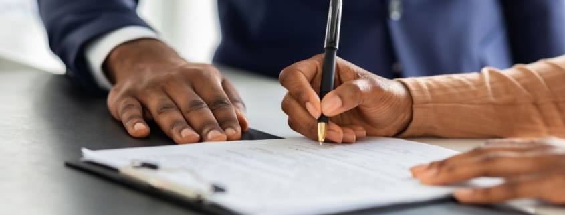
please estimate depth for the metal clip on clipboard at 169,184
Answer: Roughly 935 millimeters.
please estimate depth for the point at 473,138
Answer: Roughly 1264 millimeters.
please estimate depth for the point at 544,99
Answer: Roughly 1288 millimeters.
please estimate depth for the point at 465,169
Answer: Roughly 981 millimeters.
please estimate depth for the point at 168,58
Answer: Roughly 1366 millimeters.
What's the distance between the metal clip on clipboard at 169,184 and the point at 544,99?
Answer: Roughly 570 millimeters.
